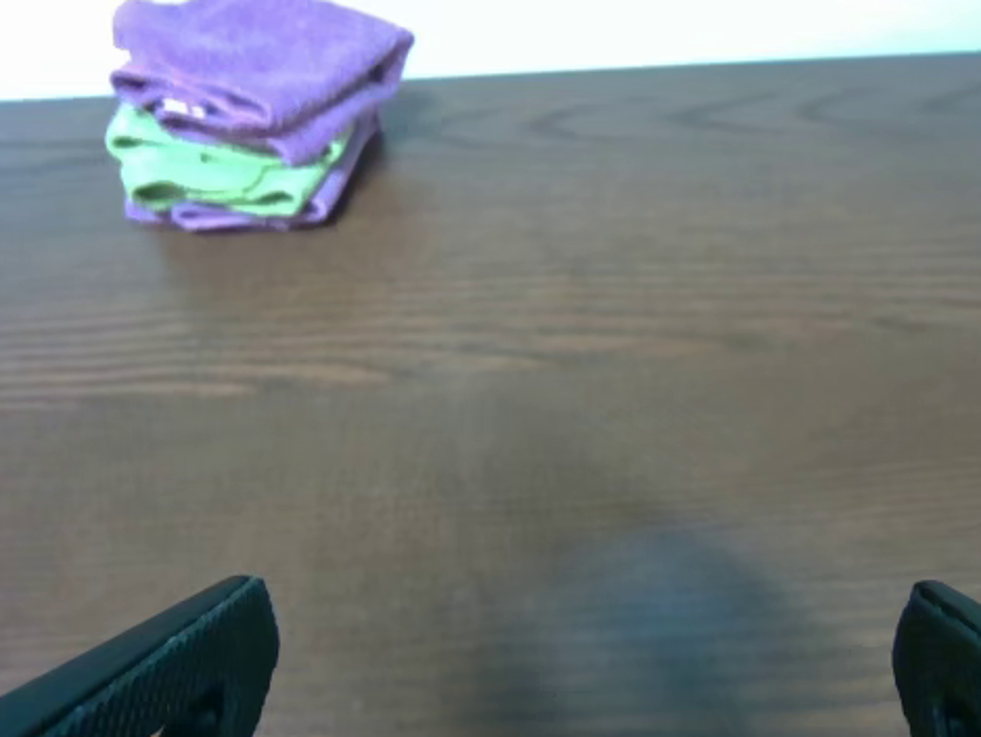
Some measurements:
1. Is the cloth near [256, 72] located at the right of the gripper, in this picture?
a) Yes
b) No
b)
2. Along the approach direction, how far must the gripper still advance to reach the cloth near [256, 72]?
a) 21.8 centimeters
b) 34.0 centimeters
b)
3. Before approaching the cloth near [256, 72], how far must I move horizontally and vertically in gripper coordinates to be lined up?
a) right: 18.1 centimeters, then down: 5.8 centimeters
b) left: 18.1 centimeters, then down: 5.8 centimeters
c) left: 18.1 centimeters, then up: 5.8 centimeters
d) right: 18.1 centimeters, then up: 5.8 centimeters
c)
